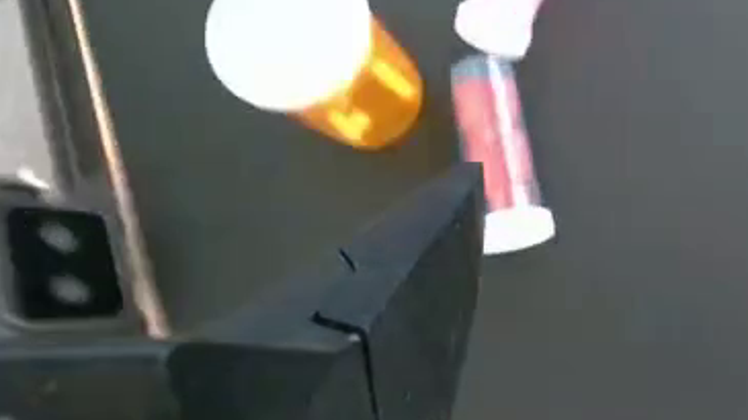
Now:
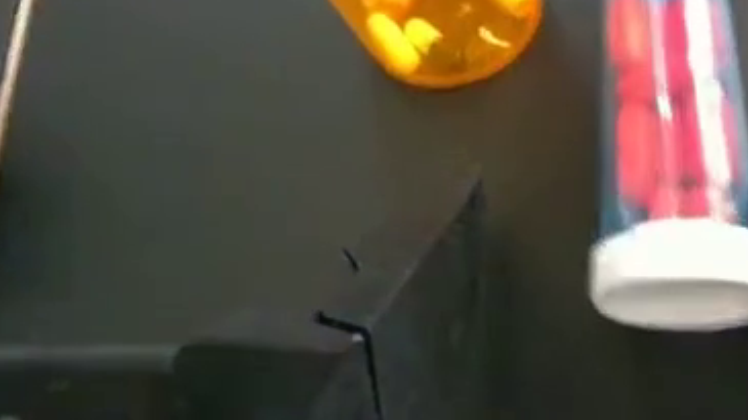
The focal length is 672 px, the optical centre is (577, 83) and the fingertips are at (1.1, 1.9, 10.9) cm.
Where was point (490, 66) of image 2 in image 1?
[400, 125]
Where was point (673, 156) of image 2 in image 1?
[499, 174]
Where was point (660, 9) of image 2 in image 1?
[484, 96]
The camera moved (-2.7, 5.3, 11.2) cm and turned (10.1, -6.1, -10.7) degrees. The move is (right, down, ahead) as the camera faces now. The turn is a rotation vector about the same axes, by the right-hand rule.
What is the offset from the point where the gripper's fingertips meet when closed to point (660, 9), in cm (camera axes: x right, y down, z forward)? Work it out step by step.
Match in image 1: (484, 96)
Lens distortion: small
Without the rotation = (484, 96) rotated by (-10.1, 6.1, 10.7) degrees = (543, 204)
Shift in y = 204 − 9 = 195 px
Pixels from centre = 204 − 83 = 121 px
Depth = (focal length × move down − pixels from centre × move ahead) ÷ shift = (672 × 5.3 − 121 × 11.2) ÷ 195 = (3561.6 − 1355.2) ÷ 195 = 2206.4 ÷ 195 = 11.3 cm
Right of the camera = (x − centre x) × depth ÷ focal length = (660 − 577) × 11.3 ÷ 672 = 1.4 cm
Down from the camera = (y − centre y) × depth ÷ focal length = (9 − 83) × 11.3 ÷ 672 = -1.2 cm
Offset = (right, down, depth) − fingertips = (1.4, -1.2, 11.3) − (1.1, 1.9, 10.9) = (0.3, -3.1, 0.4) cm
If I closed now, would that point be between the fingertips? no
